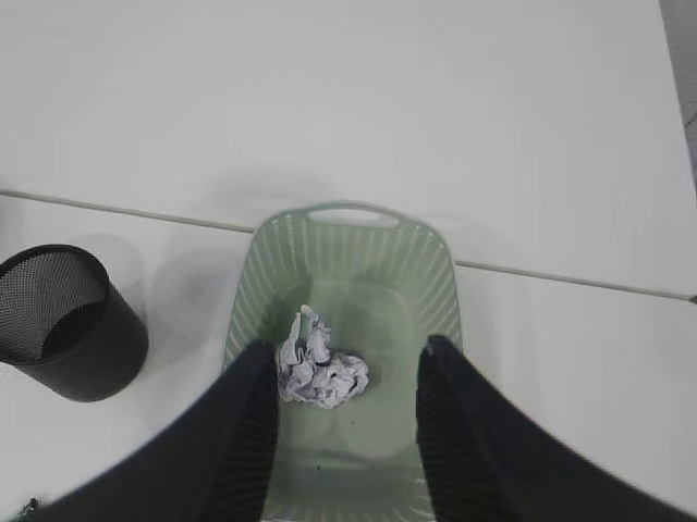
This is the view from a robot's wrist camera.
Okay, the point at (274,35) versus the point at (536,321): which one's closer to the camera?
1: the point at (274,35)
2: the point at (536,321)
2
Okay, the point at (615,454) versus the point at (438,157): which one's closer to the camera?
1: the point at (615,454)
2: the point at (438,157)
1
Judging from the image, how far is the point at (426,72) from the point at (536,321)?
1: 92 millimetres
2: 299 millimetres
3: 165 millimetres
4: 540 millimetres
2
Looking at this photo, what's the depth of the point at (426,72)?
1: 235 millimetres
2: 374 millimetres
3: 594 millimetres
3
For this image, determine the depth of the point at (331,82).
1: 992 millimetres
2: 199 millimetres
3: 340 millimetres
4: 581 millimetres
4
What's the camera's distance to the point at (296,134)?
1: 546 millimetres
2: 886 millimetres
1
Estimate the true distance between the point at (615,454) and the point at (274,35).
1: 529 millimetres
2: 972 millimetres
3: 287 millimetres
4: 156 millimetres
1
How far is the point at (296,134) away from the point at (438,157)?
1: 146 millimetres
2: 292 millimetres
1
